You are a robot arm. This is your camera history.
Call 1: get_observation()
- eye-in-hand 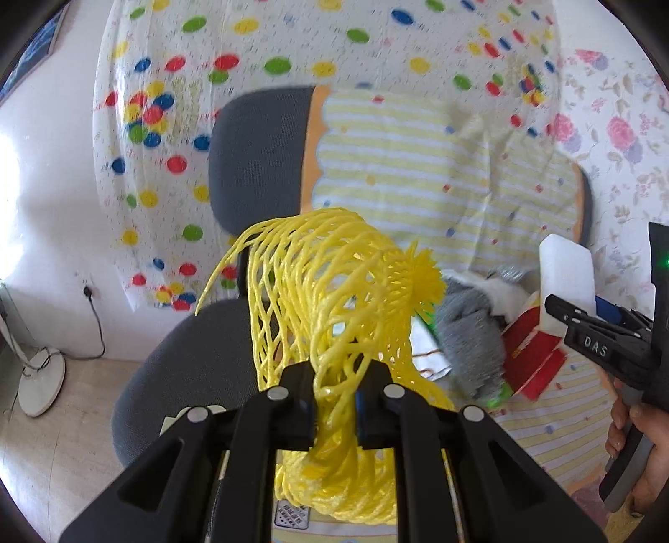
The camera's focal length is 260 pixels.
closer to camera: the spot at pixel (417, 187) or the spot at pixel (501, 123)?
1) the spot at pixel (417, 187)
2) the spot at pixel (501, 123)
1
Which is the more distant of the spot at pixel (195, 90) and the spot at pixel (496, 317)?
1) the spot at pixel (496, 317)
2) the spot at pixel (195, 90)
2
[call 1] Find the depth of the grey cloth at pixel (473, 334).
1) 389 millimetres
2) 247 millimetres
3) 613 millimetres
2
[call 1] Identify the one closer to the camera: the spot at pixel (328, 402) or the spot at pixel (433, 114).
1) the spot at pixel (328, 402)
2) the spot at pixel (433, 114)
1
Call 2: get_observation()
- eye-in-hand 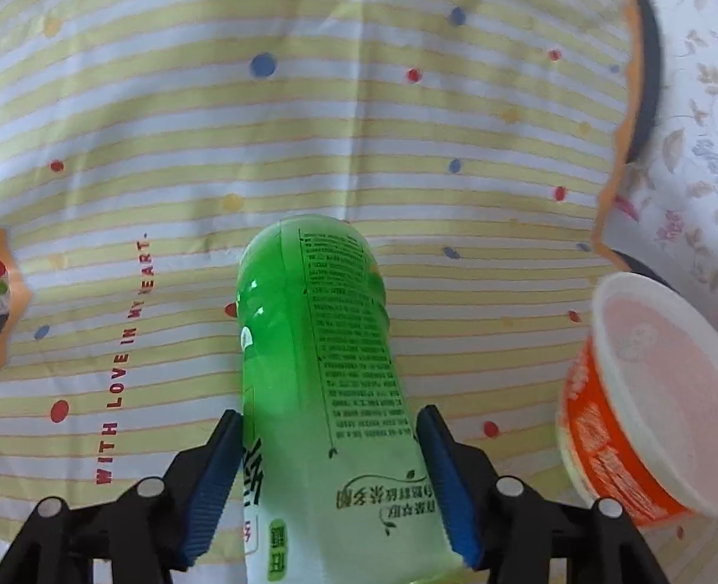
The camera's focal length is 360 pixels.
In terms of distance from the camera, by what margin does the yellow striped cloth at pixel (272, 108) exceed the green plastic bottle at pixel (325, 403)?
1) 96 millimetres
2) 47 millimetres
1
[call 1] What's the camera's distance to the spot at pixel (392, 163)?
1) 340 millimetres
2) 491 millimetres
1
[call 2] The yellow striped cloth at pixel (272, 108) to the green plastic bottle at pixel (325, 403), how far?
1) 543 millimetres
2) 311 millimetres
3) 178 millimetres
3
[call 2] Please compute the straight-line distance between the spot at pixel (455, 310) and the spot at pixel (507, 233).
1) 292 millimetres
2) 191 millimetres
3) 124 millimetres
3
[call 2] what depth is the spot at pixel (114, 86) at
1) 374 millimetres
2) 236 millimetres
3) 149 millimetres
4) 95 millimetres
3
